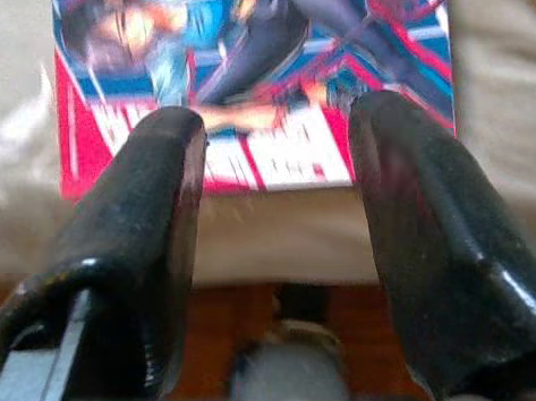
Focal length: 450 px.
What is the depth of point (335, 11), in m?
0.238
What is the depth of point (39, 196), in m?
0.274
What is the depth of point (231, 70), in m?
0.247
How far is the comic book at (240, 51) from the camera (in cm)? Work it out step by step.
Real span: about 21.2 cm
Opposite edges: (56, 60), (448, 41)
Apparent span = sqrt((448 - 56)^2 + (60 - 41)^2) = 392 px
Depth = focal length * real span / apparent span = 450 * 21.2 / 392 = 24.3 cm
